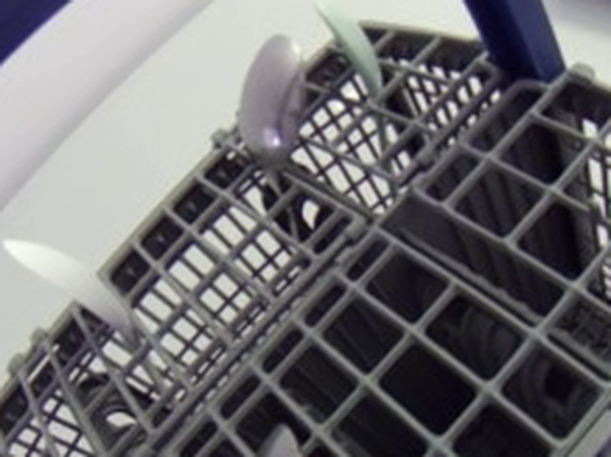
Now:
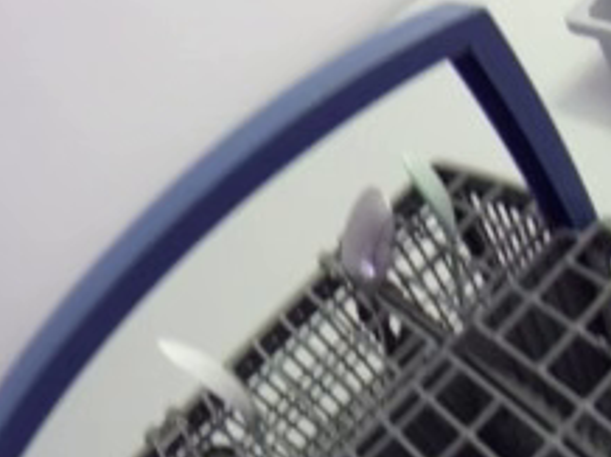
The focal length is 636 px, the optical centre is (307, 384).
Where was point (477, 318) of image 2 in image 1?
[417, 186]
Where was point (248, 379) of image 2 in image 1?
[127, 289]
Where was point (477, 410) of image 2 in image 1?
[423, 302]
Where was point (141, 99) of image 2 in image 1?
hidden
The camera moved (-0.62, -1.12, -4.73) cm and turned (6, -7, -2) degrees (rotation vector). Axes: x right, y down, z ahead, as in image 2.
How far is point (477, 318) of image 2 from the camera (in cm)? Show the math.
Same point in image 1: (417, 186)
Lens distortion: too large to triangulate
Depth ≈ 19.2 cm
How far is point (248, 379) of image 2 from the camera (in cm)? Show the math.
Same point in image 1: (127, 289)
Lens distortion: small
Corrected for the turn = (127, 289) rotated by (-6, 7, 2) degrees = (212, 353)
Disparity in x = 212 − 248 = -36 px
Pixels from centre = 212 − 307 = -95 px
Depth = (focal length × move right − pixels from centre × move ahead) ÷ disparity = (636 × (-0.62) − (-95) × (-4.73)) ÷ (-36) = (-394.32 − 449.35) ÷ (-36) = -843.67 ÷ (-36) = 23.4 cm
